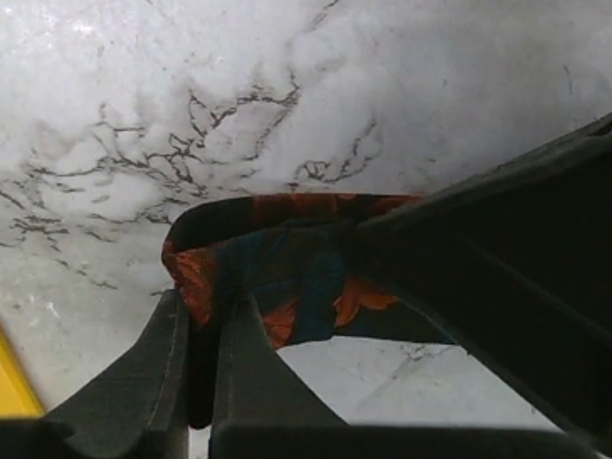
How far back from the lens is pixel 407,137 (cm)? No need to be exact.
19
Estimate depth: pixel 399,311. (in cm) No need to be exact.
20
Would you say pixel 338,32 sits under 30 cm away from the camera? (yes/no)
Yes.
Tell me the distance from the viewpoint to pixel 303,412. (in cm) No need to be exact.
8
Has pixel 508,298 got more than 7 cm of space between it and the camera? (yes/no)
Yes.
